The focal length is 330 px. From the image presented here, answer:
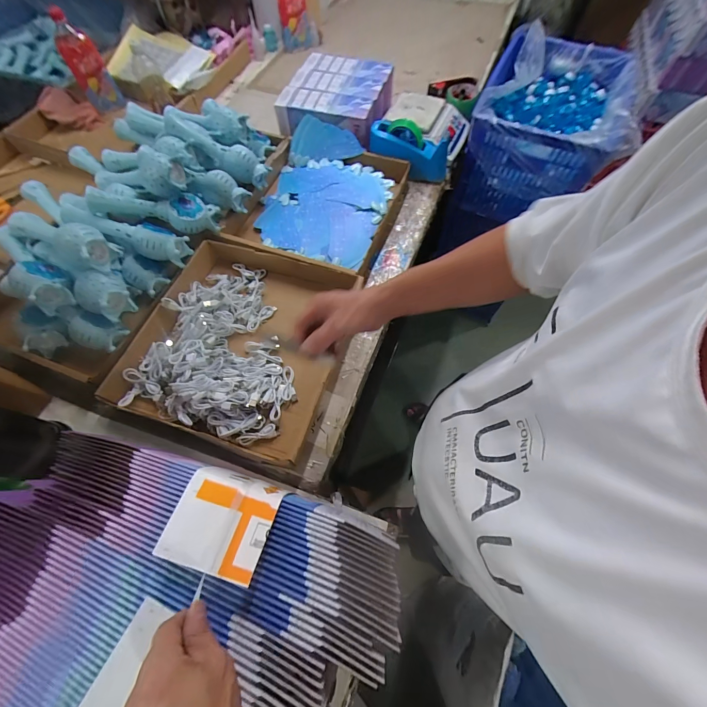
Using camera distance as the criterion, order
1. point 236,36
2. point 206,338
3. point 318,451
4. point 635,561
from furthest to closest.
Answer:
point 236,36 → point 206,338 → point 318,451 → point 635,561

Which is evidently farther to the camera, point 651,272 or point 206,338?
point 206,338

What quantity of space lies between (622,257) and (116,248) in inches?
32.95

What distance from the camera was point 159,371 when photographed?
1.989ft

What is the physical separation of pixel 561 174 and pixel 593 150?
98 mm

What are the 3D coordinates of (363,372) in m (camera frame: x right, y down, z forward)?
(0.018, 0.037, 0.627)

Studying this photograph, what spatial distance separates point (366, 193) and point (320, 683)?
857 mm

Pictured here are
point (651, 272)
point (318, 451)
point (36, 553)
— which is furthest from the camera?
point (318, 451)

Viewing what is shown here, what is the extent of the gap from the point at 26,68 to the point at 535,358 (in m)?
2.491

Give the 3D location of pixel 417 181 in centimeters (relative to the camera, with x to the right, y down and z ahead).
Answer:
(17.0, -45.8, 86.9)

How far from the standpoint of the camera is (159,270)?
2.294 feet

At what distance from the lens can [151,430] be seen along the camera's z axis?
57.8cm

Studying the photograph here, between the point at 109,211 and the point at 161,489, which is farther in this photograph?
the point at 109,211

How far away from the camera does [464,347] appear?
1.437m

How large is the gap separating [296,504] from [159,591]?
5.98 inches

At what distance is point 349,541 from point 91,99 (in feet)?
4.801

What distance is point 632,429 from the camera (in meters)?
0.163

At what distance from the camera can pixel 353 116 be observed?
0.844 m

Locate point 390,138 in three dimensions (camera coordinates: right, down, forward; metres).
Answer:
(0.092, -0.537, 0.814)

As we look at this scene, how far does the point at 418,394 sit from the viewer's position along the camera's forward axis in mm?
1368

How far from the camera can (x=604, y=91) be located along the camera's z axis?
0.984 metres

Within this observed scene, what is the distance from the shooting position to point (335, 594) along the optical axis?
31.6 centimetres

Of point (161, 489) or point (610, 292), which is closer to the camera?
point (610, 292)
